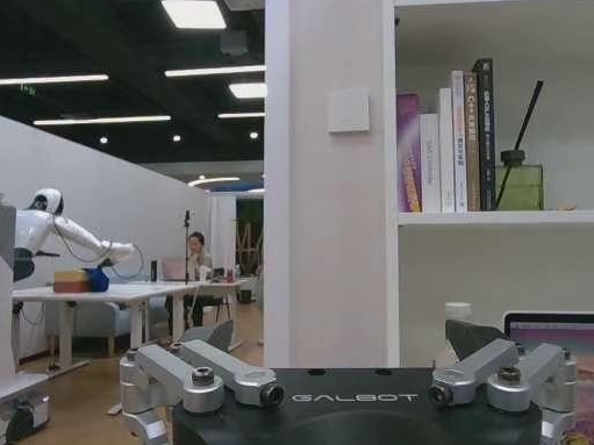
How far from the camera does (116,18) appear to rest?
18.879 feet

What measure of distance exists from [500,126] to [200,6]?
470.7cm

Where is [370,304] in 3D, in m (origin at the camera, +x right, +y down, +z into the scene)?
(0.154, 0.173, 0.957)

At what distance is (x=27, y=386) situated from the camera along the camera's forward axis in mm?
2575

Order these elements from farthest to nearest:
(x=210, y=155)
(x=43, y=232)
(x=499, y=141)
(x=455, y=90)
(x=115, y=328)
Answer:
(x=210, y=155) → (x=115, y=328) → (x=43, y=232) → (x=499, y=141) → (x=455, y=90)

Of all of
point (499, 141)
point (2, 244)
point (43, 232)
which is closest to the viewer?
point (499, 141)

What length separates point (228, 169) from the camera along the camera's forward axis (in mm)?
7121

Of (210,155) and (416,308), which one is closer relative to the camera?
(416,308)

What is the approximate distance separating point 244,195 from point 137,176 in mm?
1462

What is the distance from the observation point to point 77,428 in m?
2.721

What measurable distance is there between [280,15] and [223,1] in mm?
4459

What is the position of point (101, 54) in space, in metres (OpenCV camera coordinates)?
(-2.505, -2.168, 5.957)

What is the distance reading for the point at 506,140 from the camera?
911 millimetres

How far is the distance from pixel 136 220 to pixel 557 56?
5.704 m

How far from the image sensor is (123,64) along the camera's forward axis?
6263 millimetres

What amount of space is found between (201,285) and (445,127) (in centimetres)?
387.8

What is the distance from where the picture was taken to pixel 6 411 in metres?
2.445

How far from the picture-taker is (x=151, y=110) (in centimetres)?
738.5

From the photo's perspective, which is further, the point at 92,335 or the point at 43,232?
the point at 92,335

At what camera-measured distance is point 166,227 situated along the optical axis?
6674 millimetres

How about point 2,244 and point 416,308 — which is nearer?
point 416,308

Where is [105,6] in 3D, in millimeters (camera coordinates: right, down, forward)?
(-2262, -2556, 5469)

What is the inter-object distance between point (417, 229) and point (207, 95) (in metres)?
7.334
